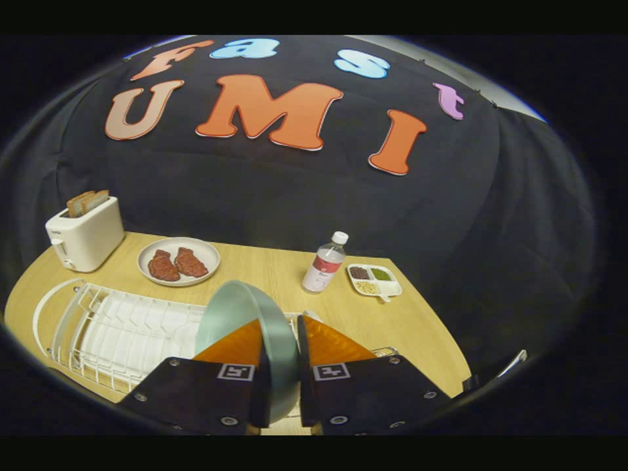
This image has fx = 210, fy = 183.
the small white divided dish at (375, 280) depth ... 23 inches.
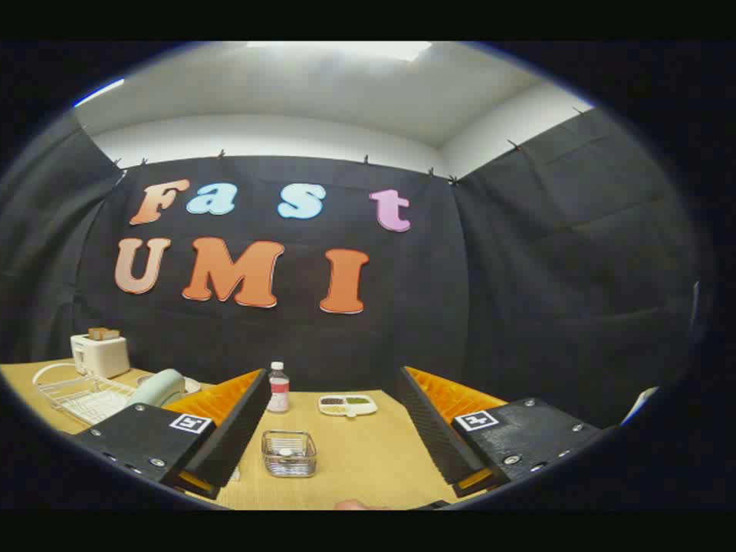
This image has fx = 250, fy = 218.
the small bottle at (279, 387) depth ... 20 inches.
